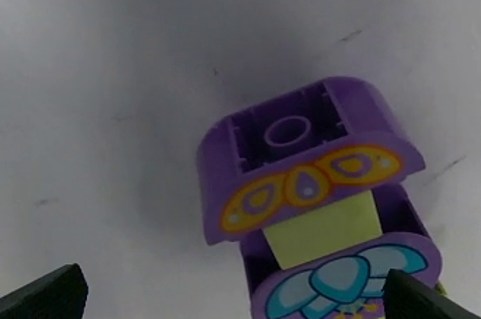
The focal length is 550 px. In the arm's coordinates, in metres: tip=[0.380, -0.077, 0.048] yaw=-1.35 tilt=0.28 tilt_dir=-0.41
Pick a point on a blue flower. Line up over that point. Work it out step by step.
Blue flower: pixel (313, 293)
Where the gripper would land: (216, 190)
Gap right in the picture ≈ 0.026 m
Gap up in the picture ≈ -0.021 m
Picture right, in the arm's axes = (cos(yaw), sin(yaw)) = (cos(-1.35), sin(-1.35)) = (0.219, -0.976)
Picture up, in the arm's axes = (-sin(yaw), cos(yaw)) = (0.976, 0.219)
Move = gap right × picture right + gap up × picture up = 0.026 × (0.219, -0.976) + (-0.021) × (0.976, 0.219) = (-0.015, -0.030) m
Target = tip + move = (0.380, -0.077) + (-0.015, -0.030) = (0.365, -0.107) m
Distance to move = √((-0.015)² + (-0.030)²) = 0.034 m
Lined up already (within 0.02 m)? 0.034 ≥ 0.02, so no
